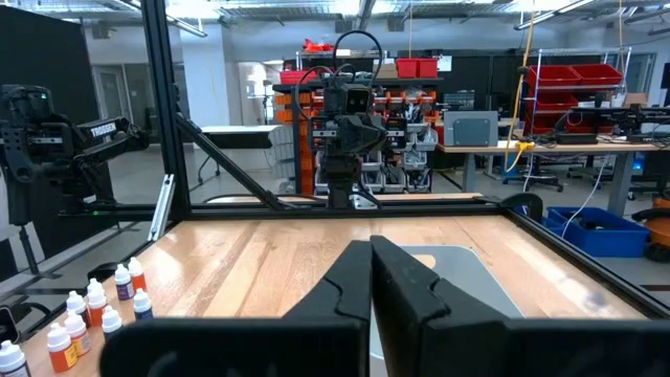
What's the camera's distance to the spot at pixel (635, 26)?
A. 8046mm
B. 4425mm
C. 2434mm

B

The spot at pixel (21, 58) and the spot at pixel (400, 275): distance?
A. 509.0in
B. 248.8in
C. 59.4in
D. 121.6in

D

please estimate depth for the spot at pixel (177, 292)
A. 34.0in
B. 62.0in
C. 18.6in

C

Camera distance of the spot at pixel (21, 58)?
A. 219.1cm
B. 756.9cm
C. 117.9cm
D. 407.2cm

A

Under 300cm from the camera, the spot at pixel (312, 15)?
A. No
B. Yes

A

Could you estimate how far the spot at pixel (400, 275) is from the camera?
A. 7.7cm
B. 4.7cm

A

